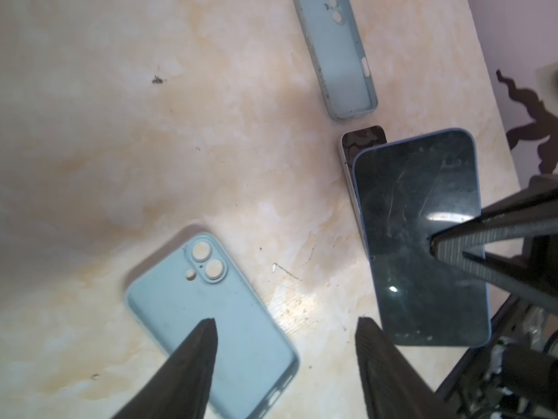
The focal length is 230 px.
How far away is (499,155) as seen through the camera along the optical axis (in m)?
0.43

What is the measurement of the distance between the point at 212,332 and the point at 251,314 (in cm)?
12.4

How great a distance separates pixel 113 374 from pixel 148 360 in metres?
0.02

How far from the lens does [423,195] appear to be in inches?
6.09

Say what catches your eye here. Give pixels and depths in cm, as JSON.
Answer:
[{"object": "desk", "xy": [92, 145], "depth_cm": 17.1}, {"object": "pale-blue silicone case", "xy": [247, 344], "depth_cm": 21.1}]

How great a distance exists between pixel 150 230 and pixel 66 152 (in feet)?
0.24

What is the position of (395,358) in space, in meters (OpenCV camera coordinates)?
(0.036, 0.043, 0.073)

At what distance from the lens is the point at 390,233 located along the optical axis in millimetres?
166

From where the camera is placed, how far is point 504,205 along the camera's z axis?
151mm

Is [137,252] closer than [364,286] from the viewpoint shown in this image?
Yes

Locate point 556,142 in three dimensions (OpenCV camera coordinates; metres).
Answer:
(0.547, -0.123, 0.444)

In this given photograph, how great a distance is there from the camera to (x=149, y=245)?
18.3cm

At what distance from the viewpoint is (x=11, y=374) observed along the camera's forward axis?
0.489 ft

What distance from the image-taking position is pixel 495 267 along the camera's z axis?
0.15m

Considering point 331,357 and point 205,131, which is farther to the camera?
point 331,357

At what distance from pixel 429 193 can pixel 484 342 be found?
111 mm

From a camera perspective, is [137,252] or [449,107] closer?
[137,252]

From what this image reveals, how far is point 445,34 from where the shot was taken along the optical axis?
0.39 meters
